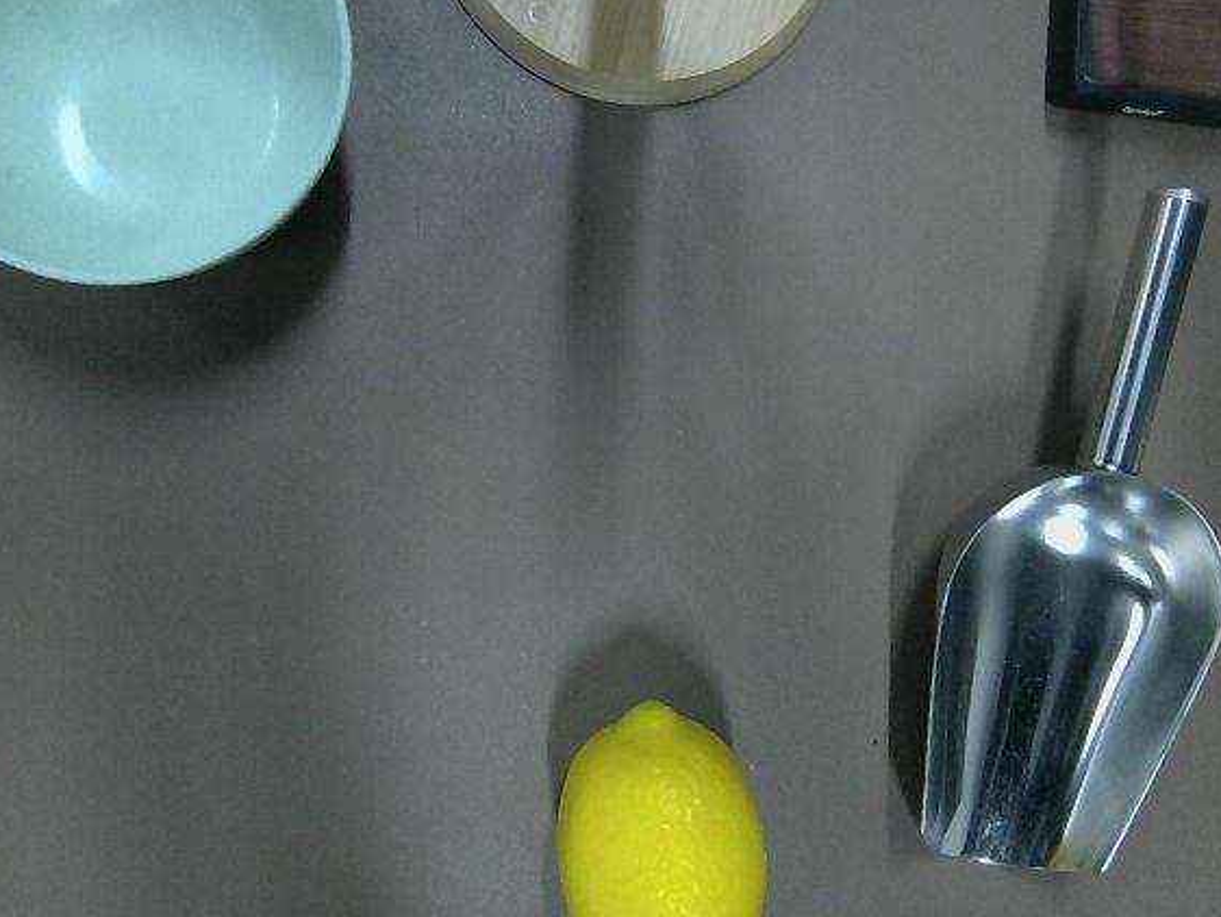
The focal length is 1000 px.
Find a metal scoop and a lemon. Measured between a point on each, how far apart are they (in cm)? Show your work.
Metal scoop: pixel (1083, 607), depth ≈ 33.9 cm
Lemon: pixel (659, 839), depth ≈ 28.9 cm
Offset across the image ≈ 15.8 cm
Depth offset = 33.9 - 28.9 = 5.0 cm
Total distance = √(offset across the image² + depth offset²) = √(15.8² + 5.0²) = 16.6 cm
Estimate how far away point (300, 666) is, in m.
0.339
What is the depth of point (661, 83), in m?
0.356
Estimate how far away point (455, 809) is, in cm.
34.2
